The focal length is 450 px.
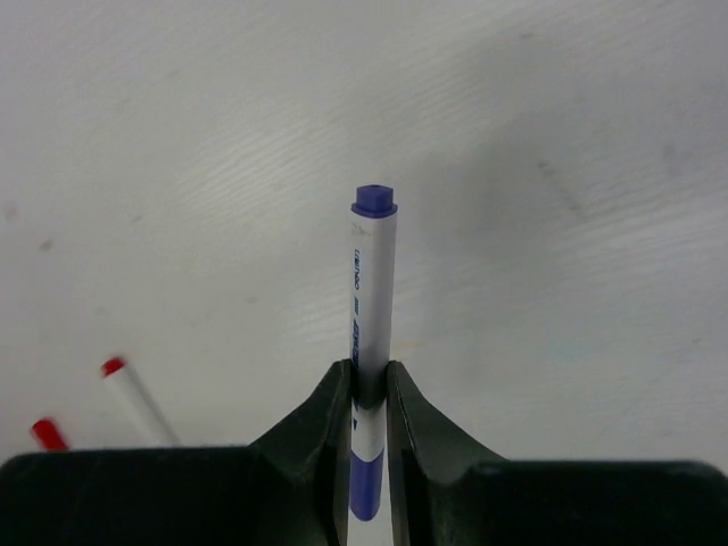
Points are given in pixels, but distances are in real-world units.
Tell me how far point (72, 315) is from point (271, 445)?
0.258 m

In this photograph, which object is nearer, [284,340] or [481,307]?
[481,307]

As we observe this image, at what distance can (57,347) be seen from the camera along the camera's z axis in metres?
0.294

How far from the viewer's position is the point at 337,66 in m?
0.178

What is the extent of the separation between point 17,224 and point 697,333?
356 millimetres

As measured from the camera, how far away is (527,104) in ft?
0.544

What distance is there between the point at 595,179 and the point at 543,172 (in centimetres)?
1.9

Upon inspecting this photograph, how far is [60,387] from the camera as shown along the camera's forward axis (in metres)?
0.311

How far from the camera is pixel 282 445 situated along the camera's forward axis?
0.083 metres

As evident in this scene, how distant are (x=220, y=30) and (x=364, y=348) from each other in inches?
5.83

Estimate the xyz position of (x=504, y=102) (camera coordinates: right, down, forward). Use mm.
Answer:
(49, -67, 168)

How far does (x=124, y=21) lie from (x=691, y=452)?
0.321 m

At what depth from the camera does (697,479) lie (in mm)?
38

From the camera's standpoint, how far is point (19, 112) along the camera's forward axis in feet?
0.748

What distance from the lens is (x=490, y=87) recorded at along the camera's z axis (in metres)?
0.167

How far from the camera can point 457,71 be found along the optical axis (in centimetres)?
16.8

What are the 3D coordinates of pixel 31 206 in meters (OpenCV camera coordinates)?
(-0.194, -0.042, 0.251)

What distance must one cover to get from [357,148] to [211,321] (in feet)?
0.425

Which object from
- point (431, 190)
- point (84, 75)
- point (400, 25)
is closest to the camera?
point (400, 25)

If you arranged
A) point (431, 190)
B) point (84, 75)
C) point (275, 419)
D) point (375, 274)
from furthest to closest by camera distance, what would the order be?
point (275, 419), point (84, 75), point (431, 190), point (375, 274)

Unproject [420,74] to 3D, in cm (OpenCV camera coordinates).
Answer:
(1.8, -7.9, 17.1)

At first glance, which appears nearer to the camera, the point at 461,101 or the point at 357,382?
the point at 357,382

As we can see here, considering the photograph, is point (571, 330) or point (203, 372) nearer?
point (571, 330)
